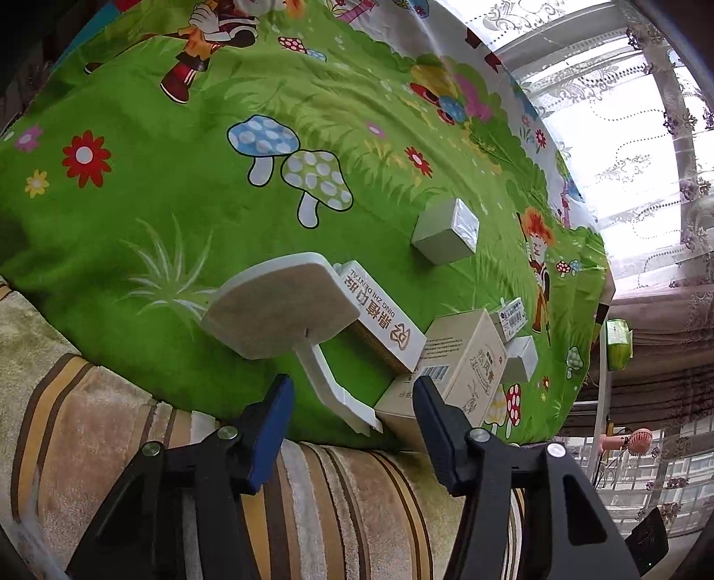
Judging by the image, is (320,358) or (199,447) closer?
(199,447)

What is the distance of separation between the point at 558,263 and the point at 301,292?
569mm

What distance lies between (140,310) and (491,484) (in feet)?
0.493

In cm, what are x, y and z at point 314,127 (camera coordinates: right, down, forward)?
(-3.0, -14.1, 18.0)

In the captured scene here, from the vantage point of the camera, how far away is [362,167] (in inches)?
7.98

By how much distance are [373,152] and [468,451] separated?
0.768 feet

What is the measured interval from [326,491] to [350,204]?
0.180 metres

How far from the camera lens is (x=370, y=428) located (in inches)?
6.31

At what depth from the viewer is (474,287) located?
0.266 meters

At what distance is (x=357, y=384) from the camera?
169 millimetres

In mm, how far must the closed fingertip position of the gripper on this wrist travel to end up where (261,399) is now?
49

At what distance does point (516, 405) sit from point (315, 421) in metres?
0.285

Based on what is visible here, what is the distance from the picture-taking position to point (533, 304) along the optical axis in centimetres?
37.3

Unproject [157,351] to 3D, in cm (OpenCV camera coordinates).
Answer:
(-9.1, 2.0, 10.4)

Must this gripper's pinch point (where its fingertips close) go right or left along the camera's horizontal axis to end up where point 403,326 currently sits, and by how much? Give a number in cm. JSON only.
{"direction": "right", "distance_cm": 3.4}

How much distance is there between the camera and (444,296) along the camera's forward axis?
235mm

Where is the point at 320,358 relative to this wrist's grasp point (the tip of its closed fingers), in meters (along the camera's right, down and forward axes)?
(-0.015, -0.011, -0.003)

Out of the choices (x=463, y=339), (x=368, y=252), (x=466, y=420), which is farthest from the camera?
(x=368, y=252)

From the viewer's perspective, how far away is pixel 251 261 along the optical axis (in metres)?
0.141

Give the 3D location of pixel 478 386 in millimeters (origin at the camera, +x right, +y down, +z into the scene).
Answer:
(82, 51, 161)

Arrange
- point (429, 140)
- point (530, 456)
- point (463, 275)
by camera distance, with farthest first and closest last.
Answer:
point (429, 140)
point (463, 275)
point (530, 456)

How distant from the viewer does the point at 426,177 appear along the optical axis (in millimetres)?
257

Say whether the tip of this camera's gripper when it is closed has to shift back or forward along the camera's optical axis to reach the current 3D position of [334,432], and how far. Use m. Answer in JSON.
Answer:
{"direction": "forward", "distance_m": 0.023}

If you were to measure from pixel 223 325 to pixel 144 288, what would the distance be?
4.6 cm

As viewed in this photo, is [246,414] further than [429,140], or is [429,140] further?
[429,140]

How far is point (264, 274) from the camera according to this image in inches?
3.74

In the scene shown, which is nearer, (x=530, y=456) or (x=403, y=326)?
(x=530, y=456)
